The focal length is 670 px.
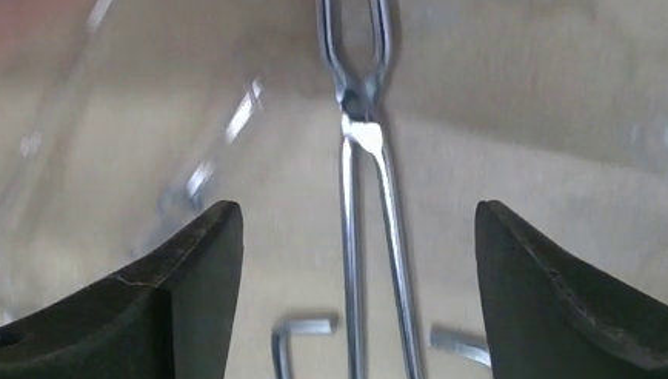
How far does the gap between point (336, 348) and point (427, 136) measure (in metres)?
0.08

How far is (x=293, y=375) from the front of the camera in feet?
0.76

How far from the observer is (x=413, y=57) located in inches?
6.57

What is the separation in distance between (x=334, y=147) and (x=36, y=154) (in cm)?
10.6

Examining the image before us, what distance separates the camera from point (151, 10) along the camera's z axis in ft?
0.61

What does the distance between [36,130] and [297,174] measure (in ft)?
0.30

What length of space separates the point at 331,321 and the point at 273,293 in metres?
0.02

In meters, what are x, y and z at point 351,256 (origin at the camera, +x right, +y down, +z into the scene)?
(0.005, 0.020, 0.201)

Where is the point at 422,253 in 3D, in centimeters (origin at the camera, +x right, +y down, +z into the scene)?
(2.5, 1.8, 19.2)

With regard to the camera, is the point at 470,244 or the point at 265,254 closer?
the point at 470,244

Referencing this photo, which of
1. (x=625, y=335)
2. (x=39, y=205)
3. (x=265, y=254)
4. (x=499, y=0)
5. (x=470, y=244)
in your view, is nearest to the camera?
(x=625, y=335)

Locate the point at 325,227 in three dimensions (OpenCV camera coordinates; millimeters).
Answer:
(-2, 11, 199)

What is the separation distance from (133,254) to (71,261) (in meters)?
0.03

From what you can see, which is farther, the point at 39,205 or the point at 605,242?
the point at 39,205

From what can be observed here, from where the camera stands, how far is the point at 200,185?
20.8cm

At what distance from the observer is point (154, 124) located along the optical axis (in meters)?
0.20

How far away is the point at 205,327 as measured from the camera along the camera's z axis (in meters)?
0.12

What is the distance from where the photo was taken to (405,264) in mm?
196

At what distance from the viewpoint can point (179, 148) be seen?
204 mm

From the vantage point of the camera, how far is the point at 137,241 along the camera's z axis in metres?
0.23

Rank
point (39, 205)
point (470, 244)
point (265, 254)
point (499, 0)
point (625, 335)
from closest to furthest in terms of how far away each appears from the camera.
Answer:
point (625, 335)
point (499, 0)
point (470, 244)
point (265, 254)
point (39, 205)

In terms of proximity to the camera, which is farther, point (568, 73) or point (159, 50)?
point (159, 50)

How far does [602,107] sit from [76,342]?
5.07 inches
